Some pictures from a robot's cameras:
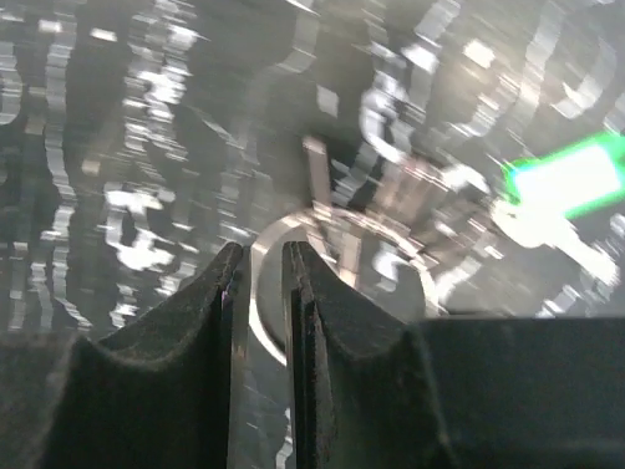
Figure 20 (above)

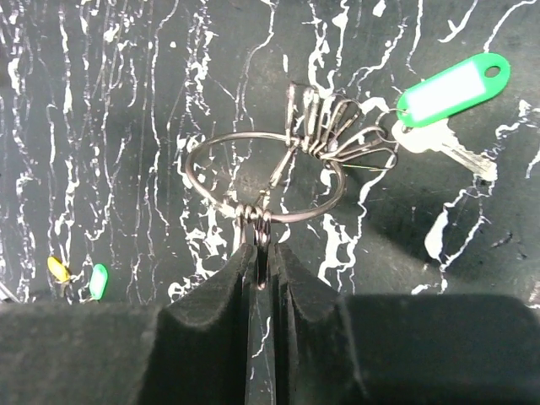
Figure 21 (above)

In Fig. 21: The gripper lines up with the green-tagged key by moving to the left.
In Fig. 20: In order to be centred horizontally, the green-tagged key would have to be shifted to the left.
